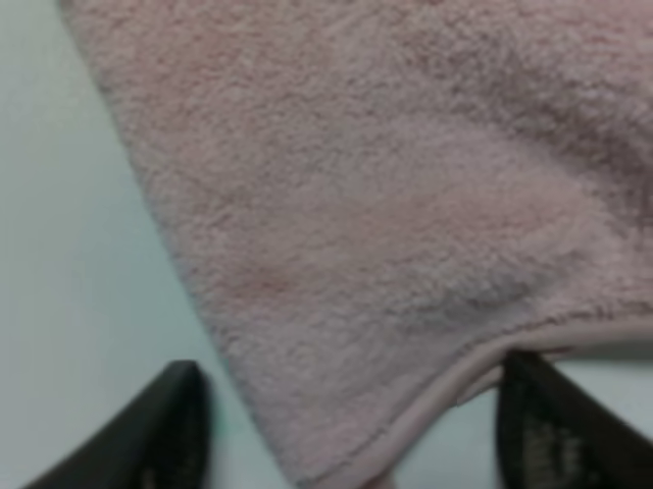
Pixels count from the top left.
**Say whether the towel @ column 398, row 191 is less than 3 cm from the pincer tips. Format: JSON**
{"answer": false}

